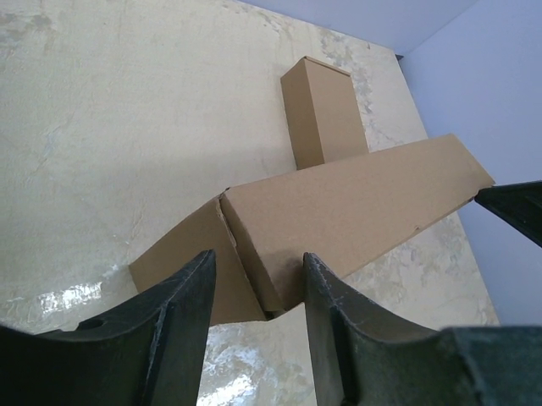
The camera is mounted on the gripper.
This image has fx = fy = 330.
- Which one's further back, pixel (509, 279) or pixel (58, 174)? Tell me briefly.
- As for pixel (509, 279) and pixel (58, 174), the farther away is pixel (509, 279).
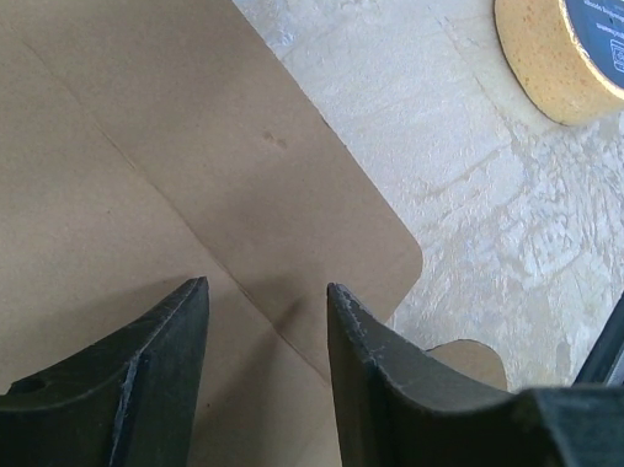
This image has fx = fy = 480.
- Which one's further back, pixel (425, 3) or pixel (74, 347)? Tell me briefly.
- As for pixel (425, 3) and pixel (74, 347), the farther away is pixel (425, 3).
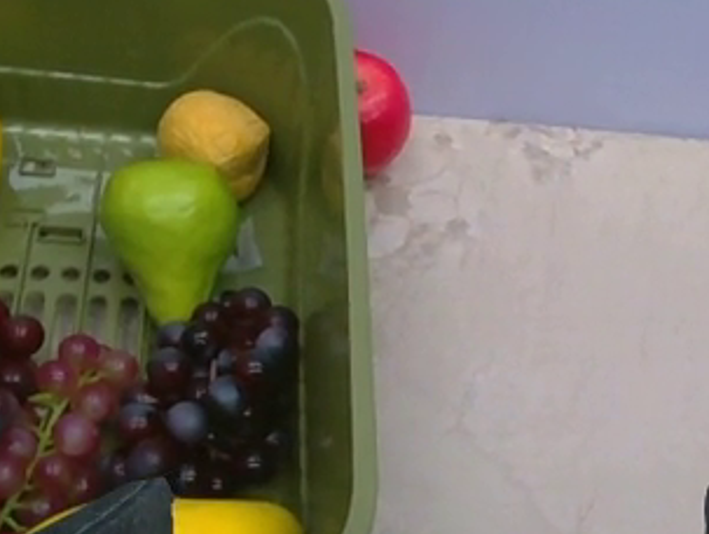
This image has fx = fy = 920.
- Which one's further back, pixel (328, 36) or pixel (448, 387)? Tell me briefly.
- As for pixel (328, 36) and pixel (448, 387), the farther away is pixel (448, 387).
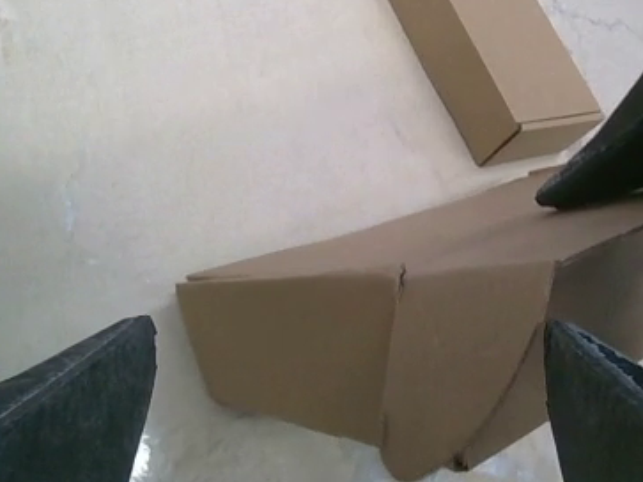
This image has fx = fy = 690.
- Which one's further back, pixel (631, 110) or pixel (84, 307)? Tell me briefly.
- As for pixel (631, 110) and pixel (84, 307), the farther away is pixel (84, 307).
